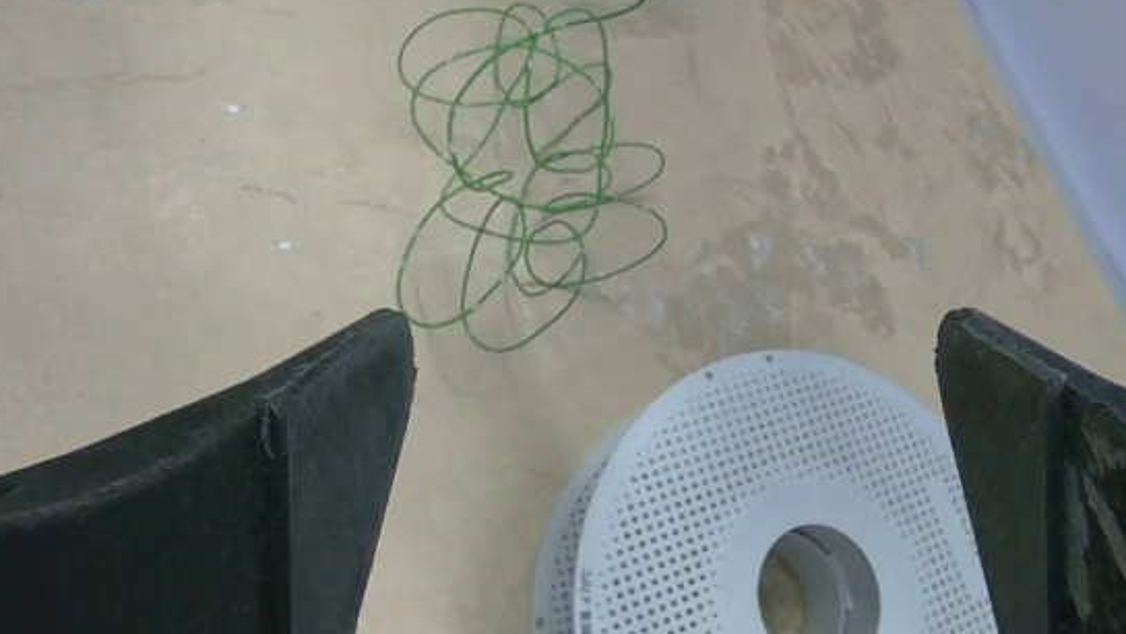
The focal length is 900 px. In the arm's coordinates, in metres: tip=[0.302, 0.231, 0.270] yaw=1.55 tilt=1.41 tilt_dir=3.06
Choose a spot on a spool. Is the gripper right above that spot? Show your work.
Spool: at (701, 587)
Where the gripper would land: (445, 560)
Gap right in the picture ≈ 0.085 m
Gap up in the picture ≈ -0.013 m
Picture right, in the arm's axes = (cos(yaw), sin(yaw)) = (cos(1.55), sin(1.55)) = (0.021, 1.000)
Picture up, in the arm's axes = (-sin(yaw), cos(yaw)) = (-1.000, 0.021)
Move = gap right * picture right + gap up * picture up = 0.085 * (0.021, 1.000) + (-0.013) * (-1.000, 0.021) = (0.015, 0.085) m
Target = tip + move = (0.302, 0.231) + (0.015, 0.085) = (0.317, 0.316) m
Distance to move = sqrt(0.015^2 + 0.085^2) = 0.086 m
Lined up (within 0.02 m)? 0.086 >= 0.02, so no
